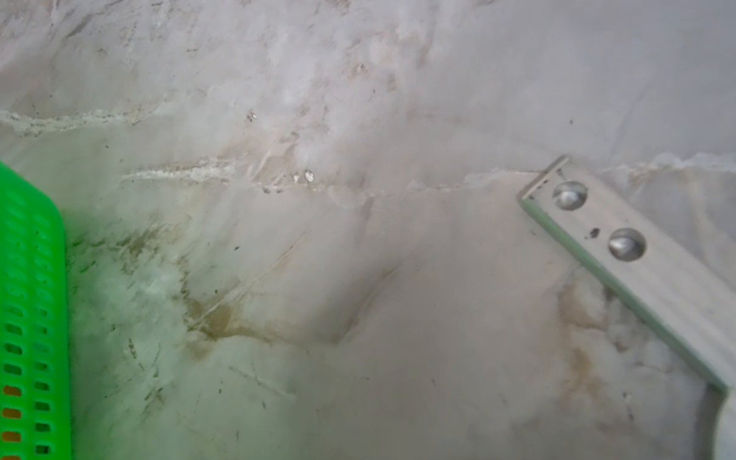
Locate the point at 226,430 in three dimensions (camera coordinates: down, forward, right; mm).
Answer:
(66, 136, -50)

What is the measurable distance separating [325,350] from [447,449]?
0.049 meters

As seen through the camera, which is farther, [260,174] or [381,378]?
[260,174]

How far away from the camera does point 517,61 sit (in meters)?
0.153

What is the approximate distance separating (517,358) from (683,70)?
9.8cm

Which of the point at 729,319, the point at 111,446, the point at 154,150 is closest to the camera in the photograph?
the point at 729,319

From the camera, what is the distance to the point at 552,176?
5.03 inches

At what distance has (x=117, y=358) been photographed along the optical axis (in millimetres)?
164

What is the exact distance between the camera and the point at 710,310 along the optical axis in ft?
0.332

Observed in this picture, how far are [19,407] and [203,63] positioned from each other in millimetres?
162

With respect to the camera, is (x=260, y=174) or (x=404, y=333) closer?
(x=404, y=333)

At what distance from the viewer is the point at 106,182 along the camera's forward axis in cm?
20.8

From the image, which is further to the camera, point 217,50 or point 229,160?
point 217,50

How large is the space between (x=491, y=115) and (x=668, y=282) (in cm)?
7.4

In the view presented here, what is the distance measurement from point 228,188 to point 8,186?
0.302 ft

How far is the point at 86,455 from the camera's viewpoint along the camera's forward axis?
5.97 inches

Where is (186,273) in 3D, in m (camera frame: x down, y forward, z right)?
(0.018, 0.168, -0.076)

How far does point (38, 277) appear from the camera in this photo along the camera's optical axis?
6.61 inches

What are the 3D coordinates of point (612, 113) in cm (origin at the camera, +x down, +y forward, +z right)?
(-3.3, 13.4, 7.7)

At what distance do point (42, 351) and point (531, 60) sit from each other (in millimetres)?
212

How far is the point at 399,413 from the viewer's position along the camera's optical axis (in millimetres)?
120

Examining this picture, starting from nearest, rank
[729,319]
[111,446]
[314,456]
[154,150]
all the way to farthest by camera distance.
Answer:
[729,319] → [314,456] → [111,446] → [154,150]

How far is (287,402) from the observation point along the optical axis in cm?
13.3
